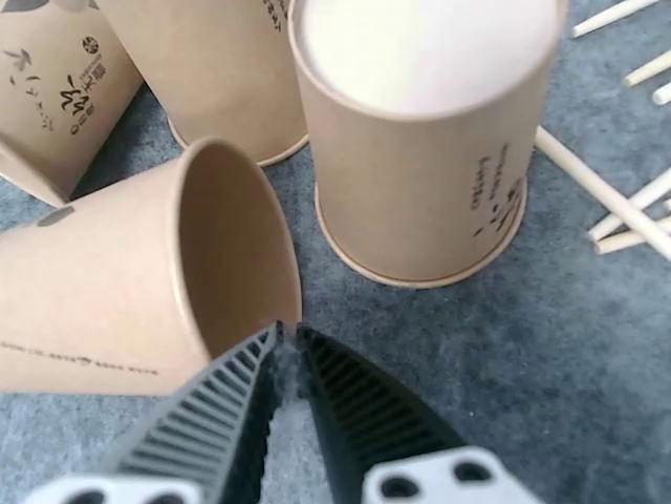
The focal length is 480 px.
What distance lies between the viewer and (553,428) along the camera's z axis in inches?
5.24

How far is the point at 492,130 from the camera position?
85mm

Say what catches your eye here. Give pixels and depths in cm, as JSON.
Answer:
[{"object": "fallen cup", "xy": [127, 284], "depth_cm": 9.6}]

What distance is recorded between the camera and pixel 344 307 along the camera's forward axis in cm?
14.9

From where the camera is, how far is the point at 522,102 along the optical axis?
84 millimetres

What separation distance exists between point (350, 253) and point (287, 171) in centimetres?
4.0

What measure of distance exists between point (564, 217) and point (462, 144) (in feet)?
0.257

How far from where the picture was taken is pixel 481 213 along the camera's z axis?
11.3 centimetres

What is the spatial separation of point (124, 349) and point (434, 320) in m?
0.087

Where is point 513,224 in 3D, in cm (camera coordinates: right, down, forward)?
(5.7, -0.7, 14.5)

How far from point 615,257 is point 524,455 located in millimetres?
63

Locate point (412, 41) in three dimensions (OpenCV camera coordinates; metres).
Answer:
(0.015, -0.036, 0.083)

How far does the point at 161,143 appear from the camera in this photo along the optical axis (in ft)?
0.614

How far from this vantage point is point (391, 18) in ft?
0.280

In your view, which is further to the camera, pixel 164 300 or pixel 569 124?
pixel 569 124

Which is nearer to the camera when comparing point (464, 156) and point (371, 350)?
point (464, 156)

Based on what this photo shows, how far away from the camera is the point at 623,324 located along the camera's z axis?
137 millimetres
